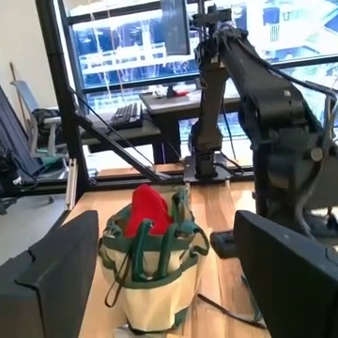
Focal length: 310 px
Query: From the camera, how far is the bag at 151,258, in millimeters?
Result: about 366 mm
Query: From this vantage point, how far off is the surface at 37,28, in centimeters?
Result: about 312.3 cm
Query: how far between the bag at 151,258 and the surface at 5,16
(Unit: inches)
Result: about 141.6 in
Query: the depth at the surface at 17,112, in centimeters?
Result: about 318.2 cm
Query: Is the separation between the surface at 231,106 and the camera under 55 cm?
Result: no
